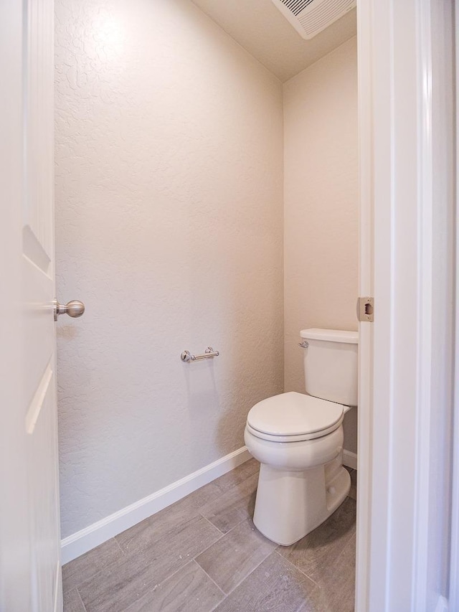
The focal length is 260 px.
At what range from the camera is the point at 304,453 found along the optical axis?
1.04 metres

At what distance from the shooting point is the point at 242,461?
1.62 metres

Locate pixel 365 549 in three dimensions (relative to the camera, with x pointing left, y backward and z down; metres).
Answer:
(-0.33, -0.65, 0.59)

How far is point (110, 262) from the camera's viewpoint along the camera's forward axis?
43.4 inches

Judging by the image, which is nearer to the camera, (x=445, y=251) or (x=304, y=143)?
(x=445, y=251)

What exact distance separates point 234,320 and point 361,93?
1.15 metres

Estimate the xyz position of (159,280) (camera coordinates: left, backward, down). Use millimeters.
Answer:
(330, -1246, -122)

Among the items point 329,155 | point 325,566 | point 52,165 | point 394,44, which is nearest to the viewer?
point 394,44

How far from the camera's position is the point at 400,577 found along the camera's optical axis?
0.60 m

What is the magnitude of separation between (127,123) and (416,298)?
4.17 feet

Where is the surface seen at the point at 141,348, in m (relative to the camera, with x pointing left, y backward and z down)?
(0.40, -1.19, 0.19)

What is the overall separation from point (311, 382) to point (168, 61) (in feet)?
5.86

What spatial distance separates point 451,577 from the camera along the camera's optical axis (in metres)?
0.72

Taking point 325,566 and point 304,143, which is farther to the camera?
point 304,143

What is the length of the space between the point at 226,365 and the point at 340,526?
34.8 inches

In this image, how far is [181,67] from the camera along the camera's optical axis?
130 cm

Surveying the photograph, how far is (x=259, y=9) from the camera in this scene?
137 cm

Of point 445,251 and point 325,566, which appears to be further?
point 325,566

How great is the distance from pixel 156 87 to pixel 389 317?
4.57 ft

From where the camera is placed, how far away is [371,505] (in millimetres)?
625

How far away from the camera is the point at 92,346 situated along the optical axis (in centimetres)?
107

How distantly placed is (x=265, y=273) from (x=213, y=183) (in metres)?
0.65

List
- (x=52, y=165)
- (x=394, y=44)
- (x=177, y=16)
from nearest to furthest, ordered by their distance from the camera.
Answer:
(x=394, y=44)
(x=52, y=165)
(x=177, y=16)
